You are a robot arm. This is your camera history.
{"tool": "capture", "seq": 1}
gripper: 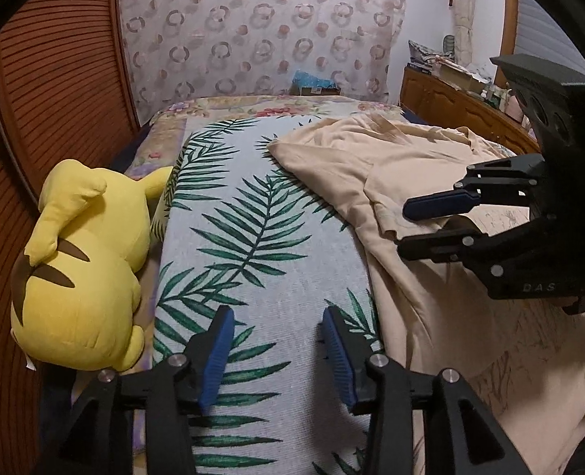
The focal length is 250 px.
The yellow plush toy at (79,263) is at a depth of 10.4 inches.
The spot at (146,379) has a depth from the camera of 2.5 inches.
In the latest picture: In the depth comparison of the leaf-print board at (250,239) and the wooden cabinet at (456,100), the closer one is the leaf-print board.
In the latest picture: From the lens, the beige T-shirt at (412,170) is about 9.3 inches away.
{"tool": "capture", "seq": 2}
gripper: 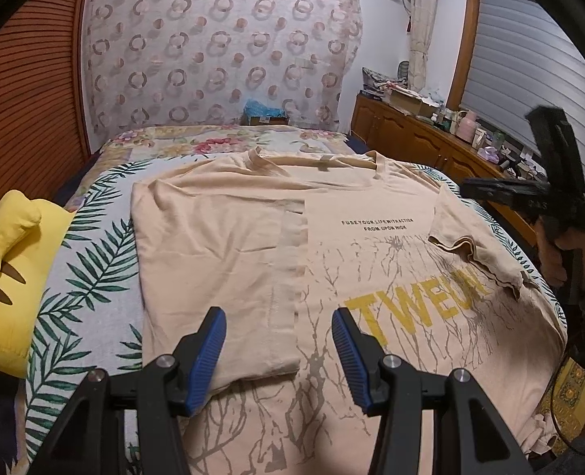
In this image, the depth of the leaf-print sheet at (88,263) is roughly 6.5 inches.
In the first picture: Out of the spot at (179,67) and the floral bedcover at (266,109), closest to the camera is the floral bedcover at (266,109).
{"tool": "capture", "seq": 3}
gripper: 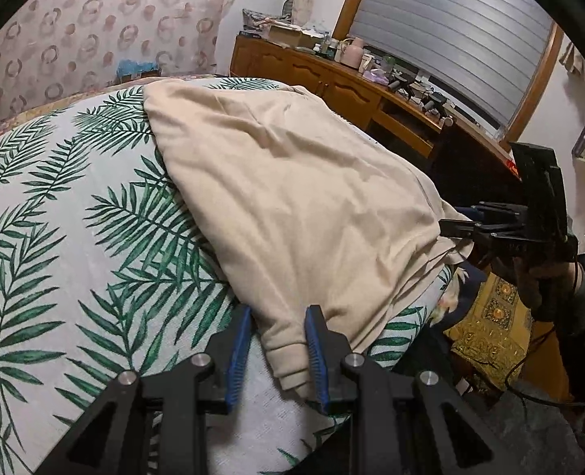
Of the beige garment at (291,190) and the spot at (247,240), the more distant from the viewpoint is the beige garment at (291,190).
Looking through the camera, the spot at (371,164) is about 9.4 inches away.
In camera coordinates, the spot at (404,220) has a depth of 7.5 inches.
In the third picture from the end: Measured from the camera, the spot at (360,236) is 6.4 inches away.
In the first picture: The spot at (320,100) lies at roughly 49.0 inches from the camera.
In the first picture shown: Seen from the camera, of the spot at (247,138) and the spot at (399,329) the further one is the spot at (247,138).
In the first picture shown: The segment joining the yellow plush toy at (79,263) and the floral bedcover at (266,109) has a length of 43.3 inches.
